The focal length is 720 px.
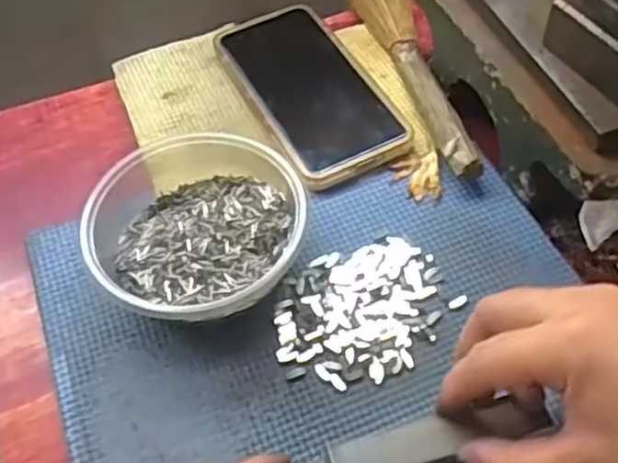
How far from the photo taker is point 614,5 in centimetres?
35.6

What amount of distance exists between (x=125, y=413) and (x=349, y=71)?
260 mm

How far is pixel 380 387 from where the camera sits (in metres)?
0.355

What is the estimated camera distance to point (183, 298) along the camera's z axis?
0.365 m

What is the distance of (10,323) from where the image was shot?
0.401m

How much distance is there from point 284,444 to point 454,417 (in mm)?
82

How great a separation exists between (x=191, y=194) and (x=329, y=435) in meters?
0.158

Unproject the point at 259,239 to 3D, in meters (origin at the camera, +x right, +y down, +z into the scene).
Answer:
(-0.026, 0.004, 0.379)

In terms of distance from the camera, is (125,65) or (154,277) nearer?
(154,277)

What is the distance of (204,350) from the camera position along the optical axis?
37.3 cm

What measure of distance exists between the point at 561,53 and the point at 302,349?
205mm

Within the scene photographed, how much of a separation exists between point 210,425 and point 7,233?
0.609ft

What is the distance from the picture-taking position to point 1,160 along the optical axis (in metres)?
0.480

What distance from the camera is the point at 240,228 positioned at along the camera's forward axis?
388 mm

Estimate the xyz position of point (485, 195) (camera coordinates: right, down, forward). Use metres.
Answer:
(0.105, -0.022, 0.425)

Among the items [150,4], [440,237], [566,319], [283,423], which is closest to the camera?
[566,319]

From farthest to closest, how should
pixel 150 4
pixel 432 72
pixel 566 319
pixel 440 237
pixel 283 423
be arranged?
pixel 150 4
pixel 432 72
pixel 440 237
pixel 283 423
pixel 566 319

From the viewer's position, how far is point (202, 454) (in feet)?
1.125

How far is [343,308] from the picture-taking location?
0.379 meters

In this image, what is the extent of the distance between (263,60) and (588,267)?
0.247m

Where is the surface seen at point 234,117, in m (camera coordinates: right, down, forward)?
(-0.050, -0.076, 0.473)

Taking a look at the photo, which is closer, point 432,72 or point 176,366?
point 176,366
